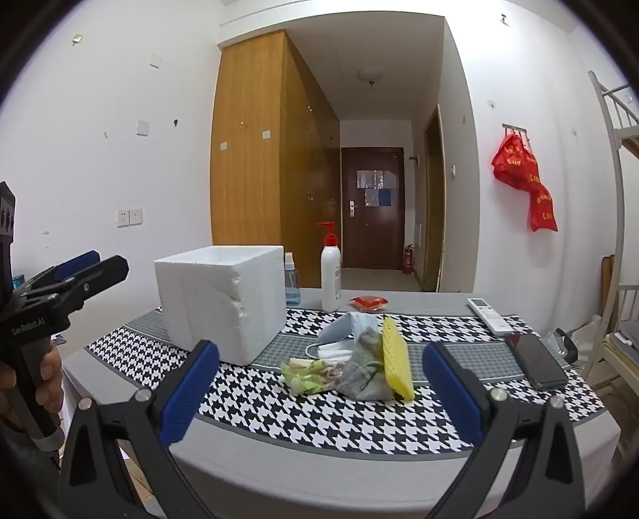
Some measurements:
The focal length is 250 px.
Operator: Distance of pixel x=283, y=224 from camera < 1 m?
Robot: No
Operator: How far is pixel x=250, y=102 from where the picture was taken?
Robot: It's roughly 1.43 m from the lens.
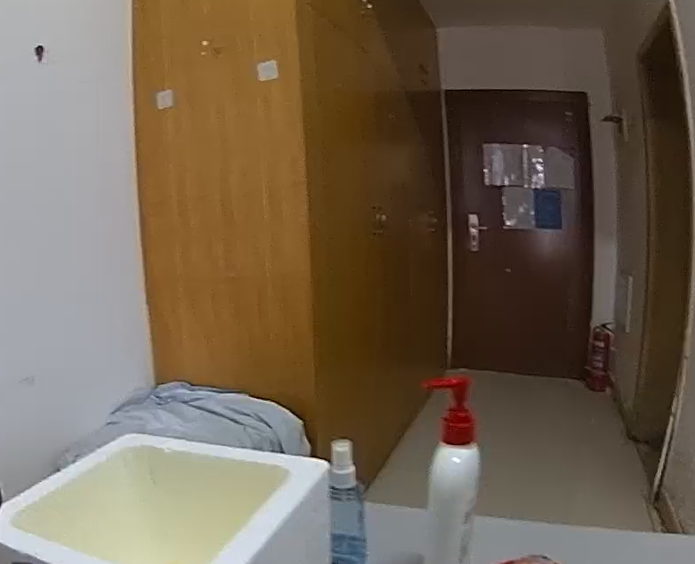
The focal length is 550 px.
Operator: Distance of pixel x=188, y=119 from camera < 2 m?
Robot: Yes
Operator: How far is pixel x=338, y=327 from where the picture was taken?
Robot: It's roughly 1.75 m from the lens.
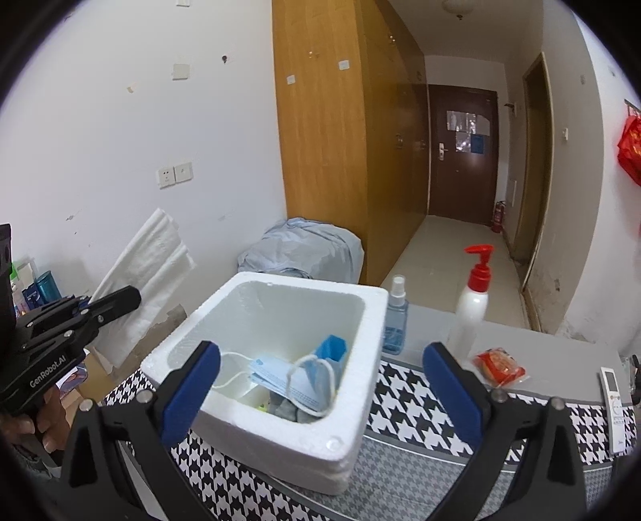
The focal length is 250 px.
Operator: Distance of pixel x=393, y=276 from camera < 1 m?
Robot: No
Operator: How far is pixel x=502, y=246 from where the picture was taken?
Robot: It's roughly 2.39 m from the lens.
